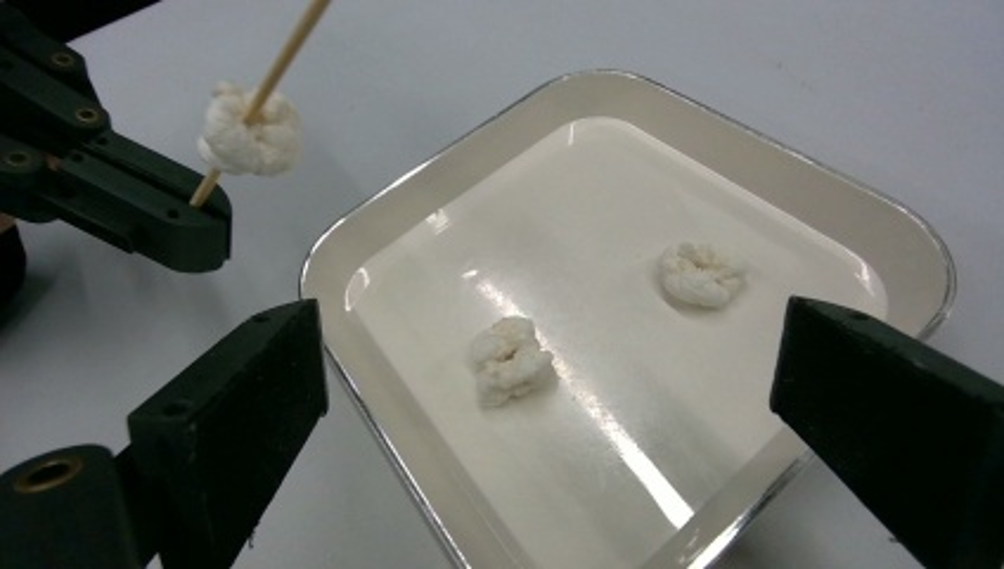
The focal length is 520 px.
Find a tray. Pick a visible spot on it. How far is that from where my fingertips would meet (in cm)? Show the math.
Where the fingertips would meet: at (541, 323), depth ≈ 11.2 cm
Tray: at (614, 472), depth ≈ 13.2 cm
Forward = object depth − fingertip depth = 13.2 − 11.2 = 2.0 cm
Right of the fingertips ≈ 2.1 cm
Down from the fingertips ≈ 4.0 cm
Total distance = √(forward² + right² + down²) = √(2.0² + 2.1² + 4.0²) = 4.9 cm
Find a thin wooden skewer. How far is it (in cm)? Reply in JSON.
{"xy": [256, 114], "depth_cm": 11.1}
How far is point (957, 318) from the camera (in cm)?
14.0
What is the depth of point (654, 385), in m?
0.143
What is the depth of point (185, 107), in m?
0.288
